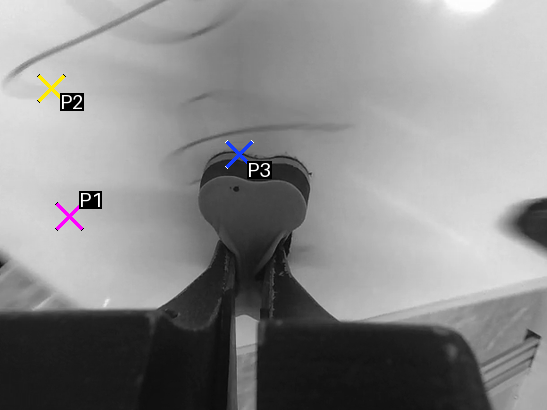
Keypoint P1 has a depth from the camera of 14.9 cm.
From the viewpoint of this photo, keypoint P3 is 11.9 cm away.
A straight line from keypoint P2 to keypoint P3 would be 6.3 cm long.
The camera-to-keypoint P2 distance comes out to 11.0 cm.
